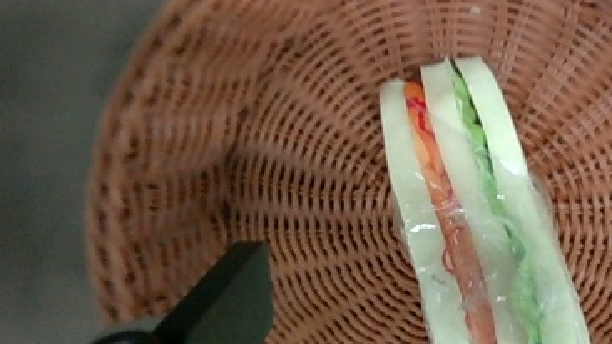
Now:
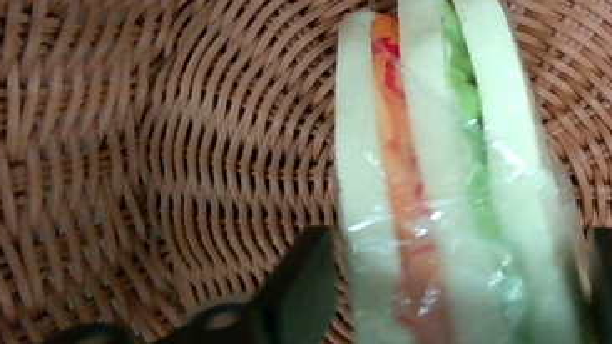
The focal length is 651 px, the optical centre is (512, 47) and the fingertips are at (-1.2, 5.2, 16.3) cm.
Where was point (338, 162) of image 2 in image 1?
[388, 182]
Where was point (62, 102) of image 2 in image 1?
[182, 143]
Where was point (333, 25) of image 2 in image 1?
[374, 89]
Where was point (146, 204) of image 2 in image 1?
[229, 219]
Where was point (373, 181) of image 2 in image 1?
[419, 188]
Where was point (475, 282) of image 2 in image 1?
[493, 245]
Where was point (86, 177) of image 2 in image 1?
[192, 198]
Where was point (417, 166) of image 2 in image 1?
[447, 177]
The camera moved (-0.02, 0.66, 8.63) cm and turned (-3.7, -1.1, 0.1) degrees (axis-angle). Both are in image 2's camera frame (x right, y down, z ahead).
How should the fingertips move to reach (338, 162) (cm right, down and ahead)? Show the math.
Same point in image 1: (388, 182)
Lens distortion: small
Without the rotation = (388, 182) rotated by (3.7, 1.1, -0.1) degrees = (402, 138)
Parallax in x = 402 - 338 = 64 px
Pixels from centre = 402 - 512 = -110 px
Depth = (focal length * move right - pixels from centre * move ahead) / parallax = (651 * (-0.02) - (-110) * 8.63) / 64 = (-13.02 - (-949.3)) / 64 = 936.28 / 64 = 14.6 cm
Right of the camera = (x - centre x) * depth / focal length = (338 - 512) * 14.6 / 651 = -3.9 cm
Down from the camera = (y - centre y) * depth / focal length = (162 - 47) * 14.6 / 651 = 2.6 cm
From the fingertips = (right, down, depth) - fingertips = (-3.9, 2.6, 14.6) - (-1.2, 5.2, 16.3) = (-2.7, -2.6, -1.7) cm
Is that point where the fingertips would close? no
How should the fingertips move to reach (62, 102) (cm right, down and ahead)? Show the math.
Same point in image 1: (182, 143)
Lens distortion: small
Without the rotation = (182, 143) rotated by (3.7, 1.1, -0.1) degrees = (200, 100)
Parallax in x = 200 - 62 = 138 px
Pixels from centre = 200 - 512 = -312 px
Depth = (focal length * move right - pixels from centre * move ahead) / parallax = (651 * (-0.02) - (-312) * 8.63) / 138 = (-13.02 - (-2692.56)) / 138 = 2679.54 / 138 = 19.4 cm
Right of the camera ≈ -13.6 cm
Down from the camera ≈ 1.7 cm
From the fingertips = (right, down, depth) - fingertips = (-13.6, 1.7, 19.4) - (-1.2, 5.2, 16.3) = (-12.4, -3.5, 3.1) cm
Is that point where the fingertips would close? no
